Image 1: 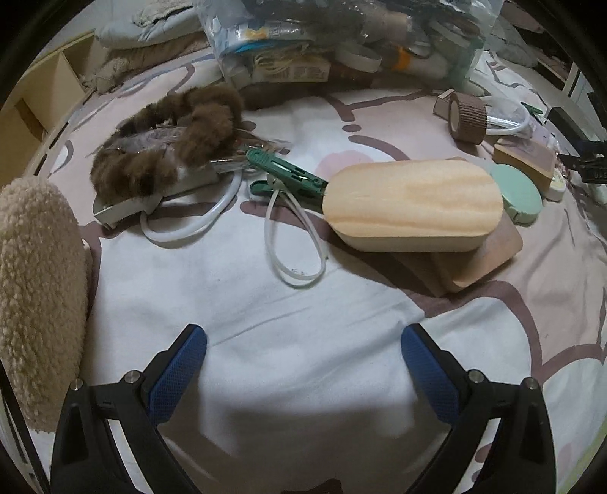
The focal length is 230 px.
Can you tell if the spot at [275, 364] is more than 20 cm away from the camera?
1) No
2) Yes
1) No
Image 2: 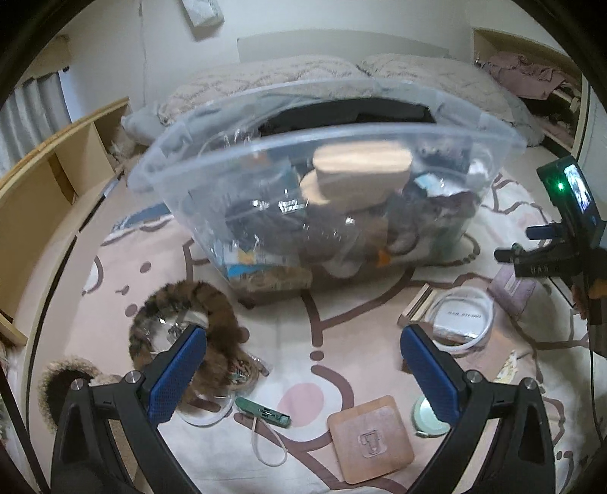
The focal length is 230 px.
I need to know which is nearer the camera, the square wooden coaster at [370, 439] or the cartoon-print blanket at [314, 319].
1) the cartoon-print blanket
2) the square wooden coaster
2) the square wooden coaster
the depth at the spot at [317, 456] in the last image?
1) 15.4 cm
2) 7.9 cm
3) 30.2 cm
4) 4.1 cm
1) 15.4 cm
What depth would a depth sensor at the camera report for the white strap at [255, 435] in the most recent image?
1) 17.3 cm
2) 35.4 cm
1) 17.3 cm
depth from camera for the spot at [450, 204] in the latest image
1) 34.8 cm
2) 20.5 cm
2) 20.5 cm
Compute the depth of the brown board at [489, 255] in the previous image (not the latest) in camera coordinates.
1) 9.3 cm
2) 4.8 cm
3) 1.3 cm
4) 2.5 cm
1) 9.3 cm
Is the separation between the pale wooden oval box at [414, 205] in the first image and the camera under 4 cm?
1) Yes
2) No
2) No
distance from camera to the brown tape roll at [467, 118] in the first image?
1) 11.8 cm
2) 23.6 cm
1) 11.8 cm
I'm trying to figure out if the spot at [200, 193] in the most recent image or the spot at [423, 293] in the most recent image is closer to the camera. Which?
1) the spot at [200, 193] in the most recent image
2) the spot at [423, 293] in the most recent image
1) the spot at [200, 193] in the most recent image
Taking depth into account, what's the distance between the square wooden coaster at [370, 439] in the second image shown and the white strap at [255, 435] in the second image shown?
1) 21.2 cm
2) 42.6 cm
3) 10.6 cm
3) 10.6 cm
